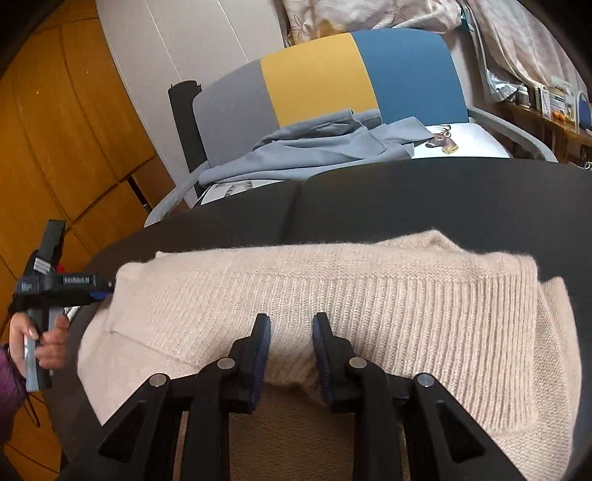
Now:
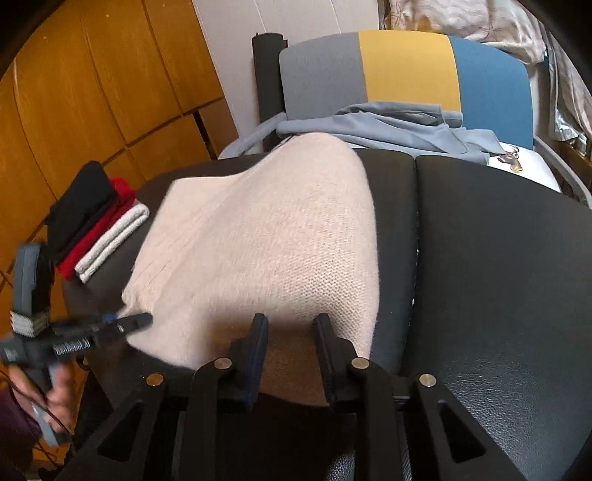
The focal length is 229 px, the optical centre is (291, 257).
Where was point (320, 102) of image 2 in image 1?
[236, 141]
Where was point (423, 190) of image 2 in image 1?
[290, 229]
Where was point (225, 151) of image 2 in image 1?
[149, 217]
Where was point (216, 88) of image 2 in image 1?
[148, 147]
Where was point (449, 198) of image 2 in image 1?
[321, 229]
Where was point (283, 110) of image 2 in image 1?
[205, 158]
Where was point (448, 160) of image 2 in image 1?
[338, 174]
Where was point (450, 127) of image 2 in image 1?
[369, 128]
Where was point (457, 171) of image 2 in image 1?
[346, 185]
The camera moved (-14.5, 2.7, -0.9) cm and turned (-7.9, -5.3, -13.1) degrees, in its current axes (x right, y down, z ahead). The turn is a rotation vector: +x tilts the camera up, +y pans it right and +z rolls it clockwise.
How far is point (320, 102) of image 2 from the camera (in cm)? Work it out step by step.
Same point in image 1: (236, 141)
Lens distortion: too large to triangulate
Depth ≈ 77.7 cm
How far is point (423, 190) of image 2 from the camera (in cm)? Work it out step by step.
Same point in image 1: (290, 229)
Lens distortion: too large to triangulate
Depth ≈ 26.5 cm
